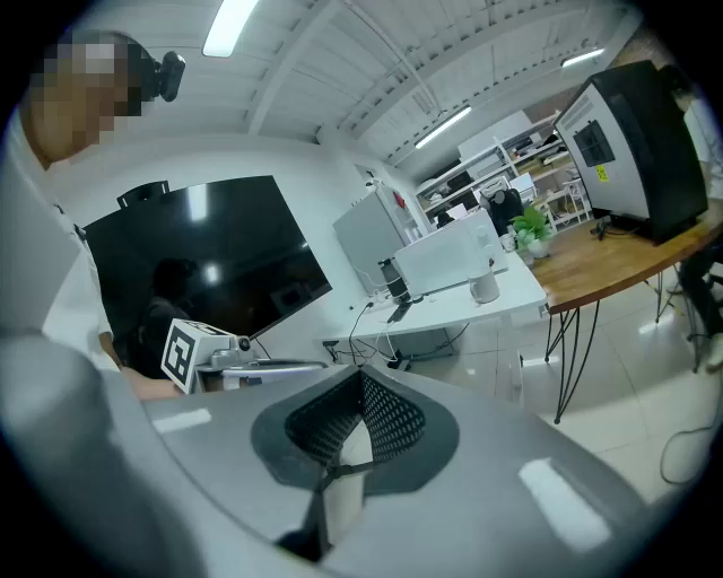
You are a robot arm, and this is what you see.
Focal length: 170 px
The point at [377, 273] from the point at [231, 168], distance?
A) 12.00 metres
B) 2.98 metres
C) 1.49 metres
D) 5.98 metres
C
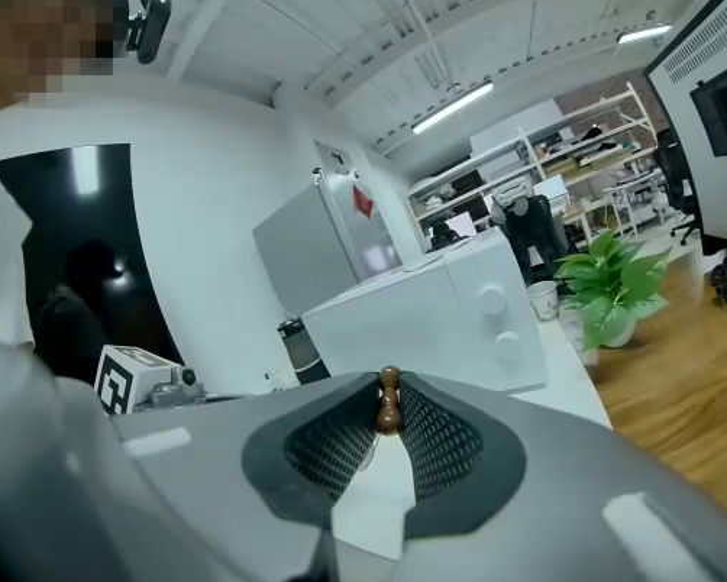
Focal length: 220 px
The point at [380, 112] from the point at [565, 345], distance?
A) 1.81 metres
B) 10.57 metres
C) 3.26 metres
D) 5.87 metres
C
